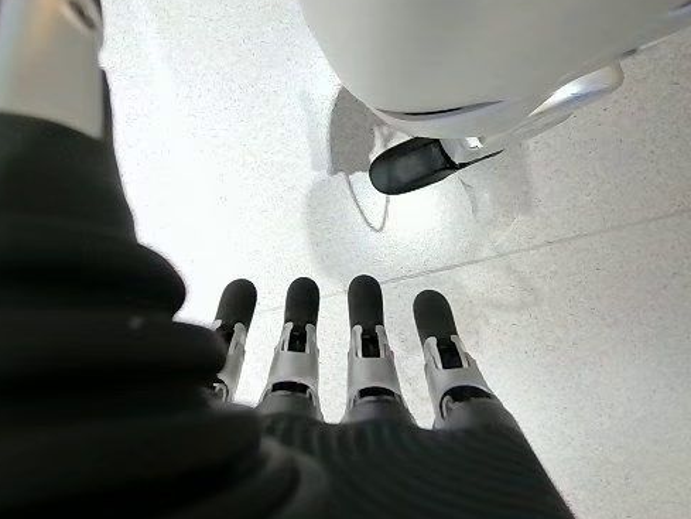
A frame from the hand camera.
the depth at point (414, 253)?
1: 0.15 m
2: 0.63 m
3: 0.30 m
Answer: 2
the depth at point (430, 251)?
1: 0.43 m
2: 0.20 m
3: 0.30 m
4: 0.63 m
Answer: 4
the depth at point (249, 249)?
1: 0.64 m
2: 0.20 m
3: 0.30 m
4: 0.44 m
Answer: 1
